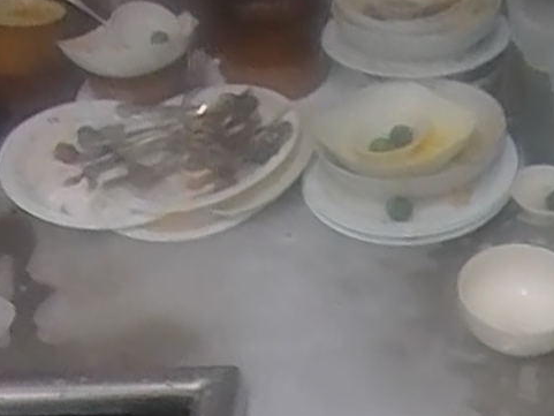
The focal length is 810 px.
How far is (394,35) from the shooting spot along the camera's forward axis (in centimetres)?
102.1

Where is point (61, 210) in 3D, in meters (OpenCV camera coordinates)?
(-0.234, 0.003, 0.895)

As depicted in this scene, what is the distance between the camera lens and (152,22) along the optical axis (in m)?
1.06

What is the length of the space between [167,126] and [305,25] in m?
0.24

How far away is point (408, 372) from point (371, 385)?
0.119 ft

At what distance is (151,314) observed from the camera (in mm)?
803

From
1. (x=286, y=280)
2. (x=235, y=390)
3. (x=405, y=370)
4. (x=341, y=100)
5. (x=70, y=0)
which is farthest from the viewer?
(x=70, y=0)

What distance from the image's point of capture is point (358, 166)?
86.3 centimetres

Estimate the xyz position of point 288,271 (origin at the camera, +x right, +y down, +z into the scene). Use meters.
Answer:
(0.012, 0.066, 0.839)

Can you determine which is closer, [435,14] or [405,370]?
[405,370]

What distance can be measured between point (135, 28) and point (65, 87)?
0.14 metres

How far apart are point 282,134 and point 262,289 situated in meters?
0.20

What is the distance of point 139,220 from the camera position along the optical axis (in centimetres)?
90.0

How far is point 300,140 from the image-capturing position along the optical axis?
90.1 cm

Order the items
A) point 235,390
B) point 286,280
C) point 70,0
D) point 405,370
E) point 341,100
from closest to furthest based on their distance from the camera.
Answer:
point 235,390 → point 405,370 → point 286,280 → point 341,100 → point 70,0

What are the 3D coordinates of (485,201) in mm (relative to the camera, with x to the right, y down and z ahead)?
(219, -7, 835)

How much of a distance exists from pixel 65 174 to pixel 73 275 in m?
0.17

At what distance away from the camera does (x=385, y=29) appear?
1026mm

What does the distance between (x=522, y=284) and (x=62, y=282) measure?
1.501 ft

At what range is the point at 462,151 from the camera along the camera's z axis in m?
0.89

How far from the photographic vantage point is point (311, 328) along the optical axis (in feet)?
2.53

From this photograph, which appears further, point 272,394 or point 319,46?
point 319,46

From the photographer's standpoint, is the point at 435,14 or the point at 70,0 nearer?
the point at 435,14
